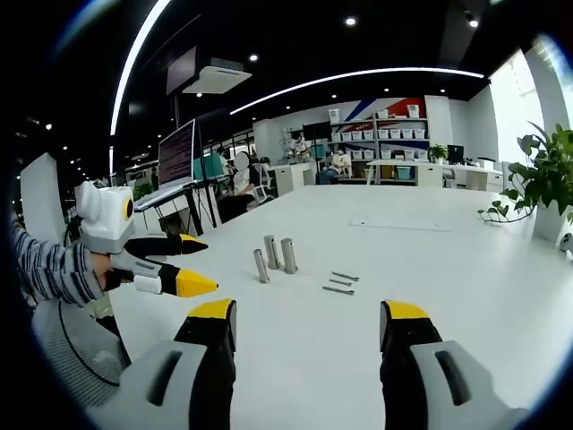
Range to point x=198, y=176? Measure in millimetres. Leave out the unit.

1718

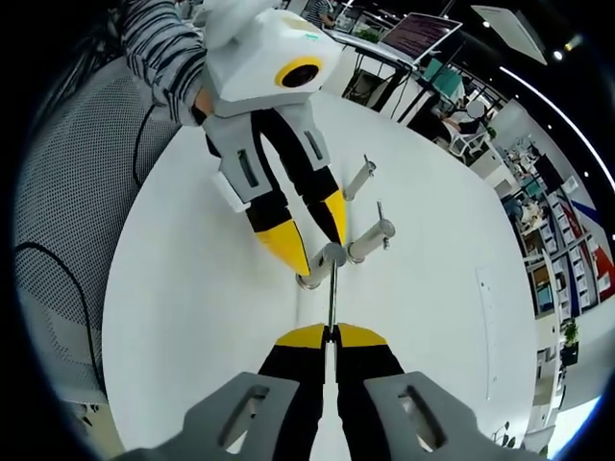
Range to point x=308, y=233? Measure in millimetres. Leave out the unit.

222

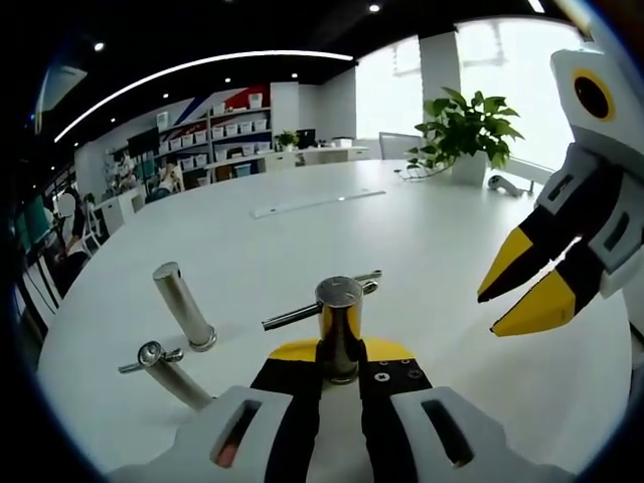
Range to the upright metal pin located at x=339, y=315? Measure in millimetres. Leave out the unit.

82

